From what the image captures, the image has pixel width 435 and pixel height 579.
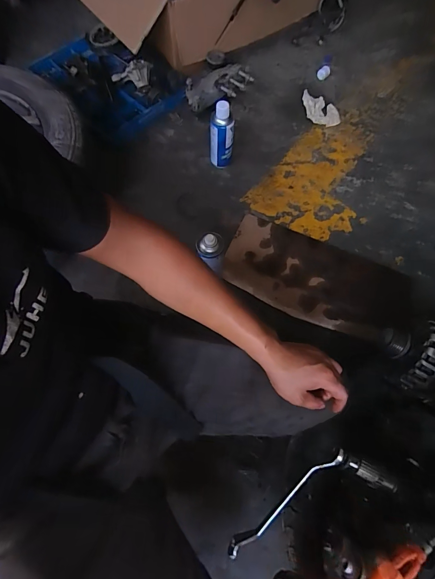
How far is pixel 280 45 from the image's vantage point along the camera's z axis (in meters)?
1.257

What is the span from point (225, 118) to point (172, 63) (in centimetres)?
43.4

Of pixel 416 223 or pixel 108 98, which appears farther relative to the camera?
pixel 108 98

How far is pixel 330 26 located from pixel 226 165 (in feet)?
2.441

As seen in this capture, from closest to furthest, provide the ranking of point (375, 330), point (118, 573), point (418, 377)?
1. point (118, 573)
2. point (418, 377)
3. point (375, 330)

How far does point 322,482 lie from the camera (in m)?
0.697

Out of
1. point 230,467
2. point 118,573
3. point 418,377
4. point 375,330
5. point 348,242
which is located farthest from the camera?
point 348,242

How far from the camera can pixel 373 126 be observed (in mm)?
1095

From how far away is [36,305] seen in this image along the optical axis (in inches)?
10.38

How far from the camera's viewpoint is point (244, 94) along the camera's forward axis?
1.092 metres

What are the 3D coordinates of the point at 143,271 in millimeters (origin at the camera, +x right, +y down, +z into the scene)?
(-91, -22, 403)

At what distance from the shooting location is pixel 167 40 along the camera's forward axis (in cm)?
105.0

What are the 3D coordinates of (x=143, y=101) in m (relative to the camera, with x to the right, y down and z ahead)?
(-0.247, -0.631, 1.096)

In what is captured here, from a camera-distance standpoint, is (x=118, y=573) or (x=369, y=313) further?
(x=369, y=313)

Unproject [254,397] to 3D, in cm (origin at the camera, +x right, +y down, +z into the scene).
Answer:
(5.5, 16.3, 49.3)

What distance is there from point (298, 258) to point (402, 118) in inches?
26.78

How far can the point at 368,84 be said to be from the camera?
1.151m

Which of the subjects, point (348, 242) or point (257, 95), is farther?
point (257, 95)

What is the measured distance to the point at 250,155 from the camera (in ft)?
3.572

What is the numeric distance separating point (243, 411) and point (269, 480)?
0.304 meters

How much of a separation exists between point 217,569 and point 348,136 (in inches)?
47.70

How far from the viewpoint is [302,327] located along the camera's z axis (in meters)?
0.823
